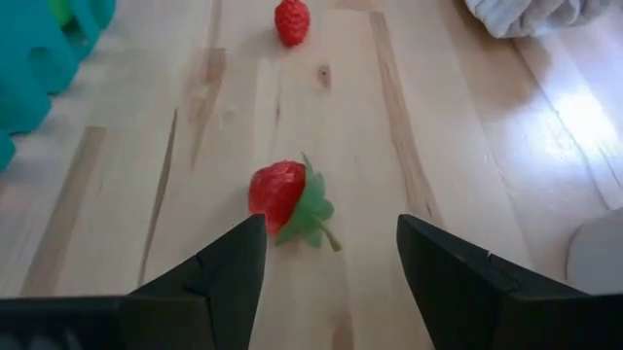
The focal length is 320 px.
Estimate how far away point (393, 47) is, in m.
0.217
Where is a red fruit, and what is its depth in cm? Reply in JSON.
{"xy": [288, 18], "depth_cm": 19.7}
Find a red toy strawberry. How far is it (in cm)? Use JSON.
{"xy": [286, 189], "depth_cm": 14.1}
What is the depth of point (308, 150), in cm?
17.0
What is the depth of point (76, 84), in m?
0.178
